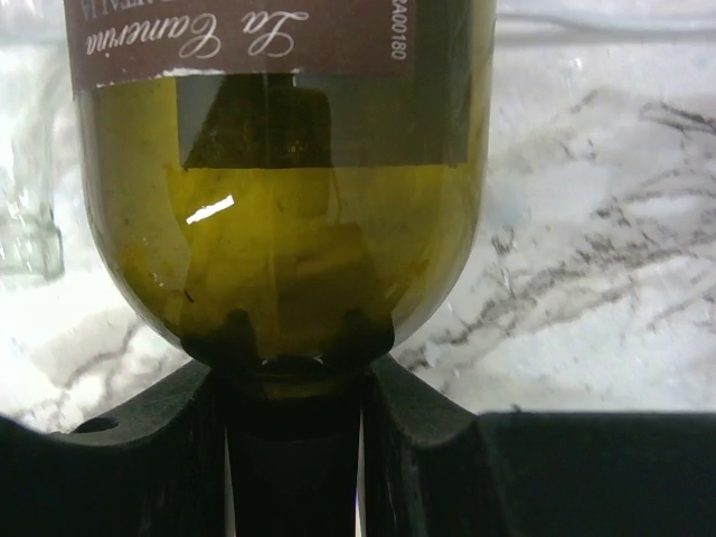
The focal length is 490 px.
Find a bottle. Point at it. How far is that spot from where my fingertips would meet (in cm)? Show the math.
Where the fingertips would meet: pixel (302, 333), depth ≈ 14.9 cm
Bottle: pixel (285, 122), depth ≈ 7.3 cm
Forward = object depth - fingertip depth = 7.3 - 14.9 = -7.6 cm
Right of the fingertips ≈ 0.0 cm
Down from the fingertips ≈ -4.1 cm
Total distance = √(forward² + right² + down²) = √((-7.6)² + 0.0² + (-4.1)²) = 8.6 cm
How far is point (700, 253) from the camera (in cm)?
13.9
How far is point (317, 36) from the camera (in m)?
0.071
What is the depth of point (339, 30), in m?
0.071
